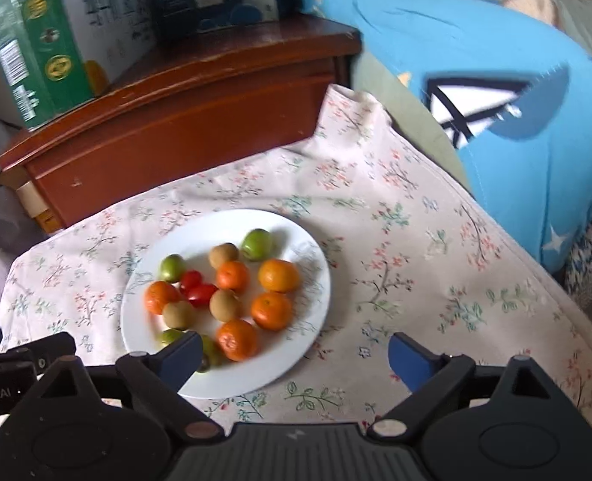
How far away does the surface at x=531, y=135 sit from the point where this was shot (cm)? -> Roughly 14.6 cm
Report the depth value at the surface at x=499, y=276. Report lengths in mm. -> Roughly 204 mm
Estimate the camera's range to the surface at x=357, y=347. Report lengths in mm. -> Roughly 242 mm
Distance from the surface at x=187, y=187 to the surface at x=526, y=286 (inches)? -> Roughly 15.5 in
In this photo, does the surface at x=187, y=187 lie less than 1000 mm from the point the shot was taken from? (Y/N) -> Y
